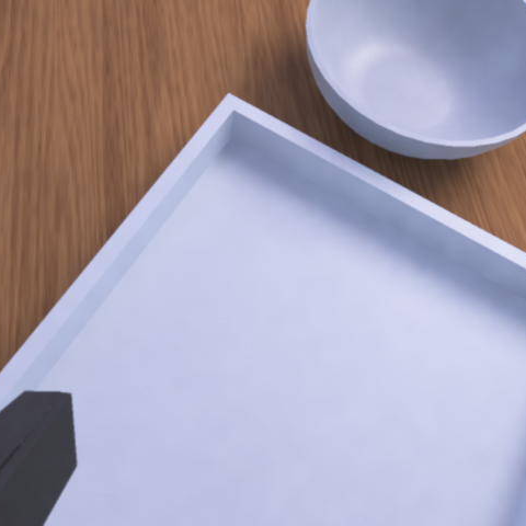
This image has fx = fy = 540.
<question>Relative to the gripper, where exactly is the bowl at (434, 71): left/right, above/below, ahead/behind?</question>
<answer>The fingertips need to go 8.9 centimeters to the right, 10.1 centimeters up and 22.7 centimeters forward.</answer>
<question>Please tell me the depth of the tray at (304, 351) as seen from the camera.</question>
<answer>The depth is 24.3 centimeters.</answer>
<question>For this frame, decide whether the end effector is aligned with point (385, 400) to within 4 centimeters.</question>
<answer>no</answer>
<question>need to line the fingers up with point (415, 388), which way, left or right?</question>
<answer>Right.</answer>
